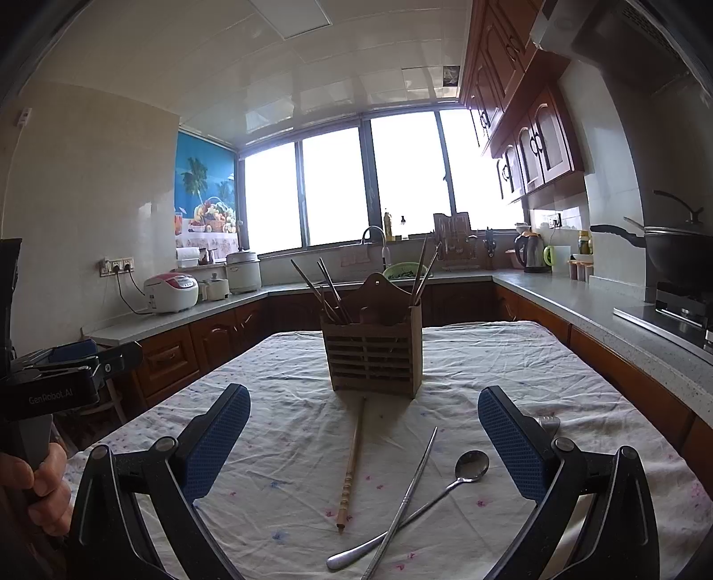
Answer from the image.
Q1. How far from the camera would you say the surface at (444, 431) is in millimetres?
A1. 297 millimetres

Q2. Tell me how far into the scene the surface at (268, 129) sits, measured from the camera. In millimetres, please.
A2. 2127 millimetres

Q3. Tell me the distance from the viewpoint to the surface at (405, 452). In millimetres, please.
A3. 272 millimetres

Q4. What distance is the surface at (497, 347) from the camera at in millimetres?
A4. 530 millimetres

Q5. closer one? the surface at (191, 168) / the surface at (420, 79)
A5. the surface at (420, 79)

